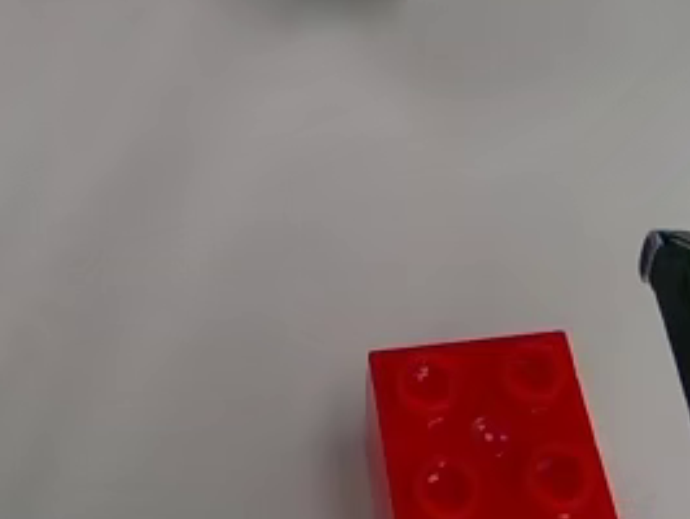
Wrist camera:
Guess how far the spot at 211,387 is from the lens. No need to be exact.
19 cm
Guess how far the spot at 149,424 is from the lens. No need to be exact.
19 cm
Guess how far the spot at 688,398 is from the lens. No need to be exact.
10 cm
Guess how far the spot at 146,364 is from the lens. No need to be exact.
19 cm
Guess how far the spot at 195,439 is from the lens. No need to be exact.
19 cm
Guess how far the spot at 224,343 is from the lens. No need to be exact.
20 cm
